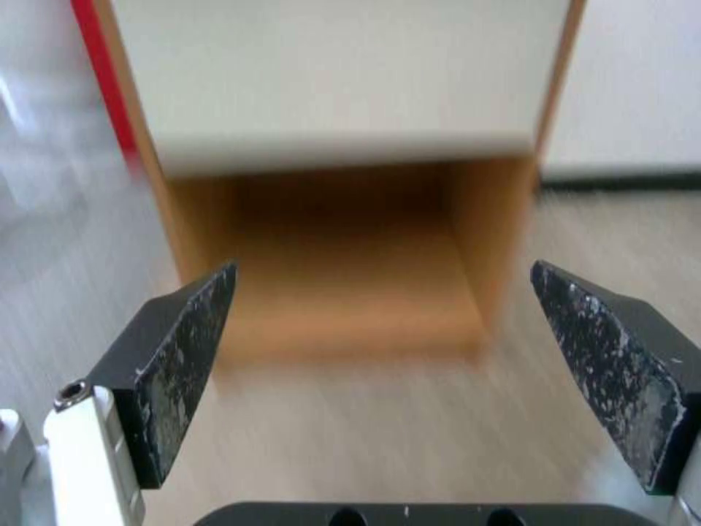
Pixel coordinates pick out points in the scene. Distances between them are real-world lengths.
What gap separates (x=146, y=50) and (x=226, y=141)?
0.076 m

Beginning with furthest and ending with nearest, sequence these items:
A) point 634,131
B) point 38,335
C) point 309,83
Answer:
point 634,131 → point 38,335 → point 309,83

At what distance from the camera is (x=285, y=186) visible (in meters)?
0.680

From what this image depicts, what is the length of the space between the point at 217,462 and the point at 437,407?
0.301 metres

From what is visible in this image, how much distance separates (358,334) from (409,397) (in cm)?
10.2

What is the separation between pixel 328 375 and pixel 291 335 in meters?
0.079

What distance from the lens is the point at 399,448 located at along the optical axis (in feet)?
1.542

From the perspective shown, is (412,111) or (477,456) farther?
(477,456)

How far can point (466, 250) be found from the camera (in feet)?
1.856

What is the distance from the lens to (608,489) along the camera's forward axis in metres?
0.430

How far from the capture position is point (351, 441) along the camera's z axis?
0.477 meters

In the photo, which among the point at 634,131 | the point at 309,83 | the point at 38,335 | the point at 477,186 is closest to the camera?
the point at 309,83

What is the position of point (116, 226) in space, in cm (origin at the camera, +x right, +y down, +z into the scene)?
(-48.2, -5.5, 72.8)

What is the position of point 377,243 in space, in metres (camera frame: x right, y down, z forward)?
(0.046, -0.025, 0.623)

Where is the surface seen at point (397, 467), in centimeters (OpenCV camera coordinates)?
(5.9, 19.6, 45.5)

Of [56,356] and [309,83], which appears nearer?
[309,83]

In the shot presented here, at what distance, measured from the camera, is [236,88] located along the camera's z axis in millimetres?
290

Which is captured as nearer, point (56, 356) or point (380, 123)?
point (380, 123)

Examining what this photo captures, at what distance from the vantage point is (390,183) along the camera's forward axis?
27.38 inches

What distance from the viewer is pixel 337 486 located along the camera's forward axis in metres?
0.442

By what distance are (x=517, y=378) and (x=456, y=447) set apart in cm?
13.7

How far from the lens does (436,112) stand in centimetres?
31.2

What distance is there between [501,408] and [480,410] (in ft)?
0.096
